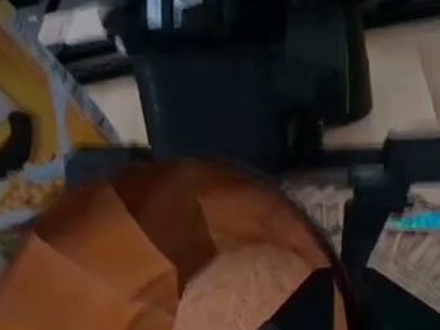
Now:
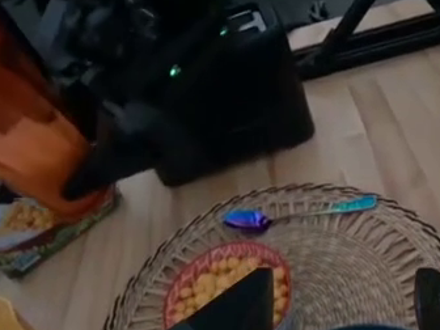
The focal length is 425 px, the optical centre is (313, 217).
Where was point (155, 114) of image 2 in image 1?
moved
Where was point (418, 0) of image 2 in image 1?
out of view
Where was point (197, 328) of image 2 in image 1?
on the gripper
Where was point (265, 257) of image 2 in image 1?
hidden
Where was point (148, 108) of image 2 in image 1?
moved
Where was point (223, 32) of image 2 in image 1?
moved
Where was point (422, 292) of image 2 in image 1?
on the gripper
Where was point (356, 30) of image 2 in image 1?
out of view
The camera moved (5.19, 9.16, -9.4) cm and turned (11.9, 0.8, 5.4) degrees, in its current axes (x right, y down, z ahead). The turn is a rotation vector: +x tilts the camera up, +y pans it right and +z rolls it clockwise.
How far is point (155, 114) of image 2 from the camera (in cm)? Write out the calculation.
Same point in image 1: it moved, so can't triangulate
Estimated depth ≈ 31.2 cm
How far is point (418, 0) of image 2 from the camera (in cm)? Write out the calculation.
Same point in image 1: out of view, so can't triangulate
Estimated depth ≈ 78.0 cm
